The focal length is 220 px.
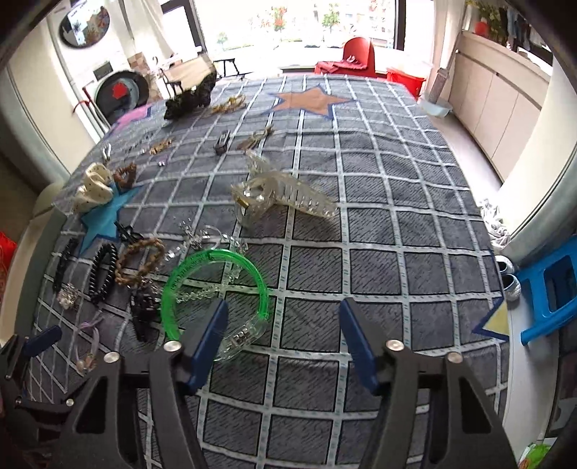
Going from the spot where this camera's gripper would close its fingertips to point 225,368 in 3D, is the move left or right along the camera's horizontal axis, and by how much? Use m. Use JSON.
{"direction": "left", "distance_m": 0.037}

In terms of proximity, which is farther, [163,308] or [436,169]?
[436,169]

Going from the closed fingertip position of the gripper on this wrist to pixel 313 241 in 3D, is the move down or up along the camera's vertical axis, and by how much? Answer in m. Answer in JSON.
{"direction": "up", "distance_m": 0.041}

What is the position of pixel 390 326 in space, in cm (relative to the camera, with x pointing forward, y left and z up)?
(12.5, -7.0, -5.1)

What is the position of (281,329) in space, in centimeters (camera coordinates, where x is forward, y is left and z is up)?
(13.4, 0.0, -5.3)

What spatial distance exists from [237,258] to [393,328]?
0.113 meters

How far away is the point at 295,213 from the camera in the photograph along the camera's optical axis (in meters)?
0.179

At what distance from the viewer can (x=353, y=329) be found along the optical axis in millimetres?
88

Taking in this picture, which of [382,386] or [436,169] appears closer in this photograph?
[382,386]

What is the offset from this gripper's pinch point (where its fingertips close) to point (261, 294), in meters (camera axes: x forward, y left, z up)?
(0.004, 0.014, 0.007)

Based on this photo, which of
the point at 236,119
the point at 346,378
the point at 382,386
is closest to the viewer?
the point at 382,386

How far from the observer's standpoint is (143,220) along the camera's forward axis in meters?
0.199

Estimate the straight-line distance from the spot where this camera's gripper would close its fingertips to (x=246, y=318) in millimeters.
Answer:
29

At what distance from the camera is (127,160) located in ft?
0.920

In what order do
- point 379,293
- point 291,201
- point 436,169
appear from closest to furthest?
point 379,293 < point 291,201 < point 436,169

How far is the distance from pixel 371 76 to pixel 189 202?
1595 millimetres

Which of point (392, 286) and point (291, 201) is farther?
point (291, 201)

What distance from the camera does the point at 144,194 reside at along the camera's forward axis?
22.1cm

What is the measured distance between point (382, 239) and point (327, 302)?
65 mm

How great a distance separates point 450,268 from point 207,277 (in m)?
0.189

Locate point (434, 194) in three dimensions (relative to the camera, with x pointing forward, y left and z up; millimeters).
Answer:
(175, -147, 51)

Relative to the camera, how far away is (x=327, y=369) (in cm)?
11.7

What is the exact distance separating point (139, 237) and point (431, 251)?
0.860ft

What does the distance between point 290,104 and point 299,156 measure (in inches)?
5.68

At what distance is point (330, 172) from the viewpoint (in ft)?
0.655

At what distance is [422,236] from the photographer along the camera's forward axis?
0.154m

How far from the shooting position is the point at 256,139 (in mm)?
239
